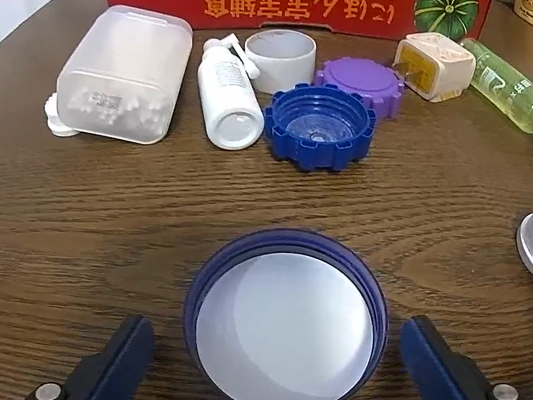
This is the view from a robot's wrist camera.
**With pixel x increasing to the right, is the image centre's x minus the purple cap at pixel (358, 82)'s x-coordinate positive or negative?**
negative

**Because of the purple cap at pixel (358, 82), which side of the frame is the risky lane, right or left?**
right

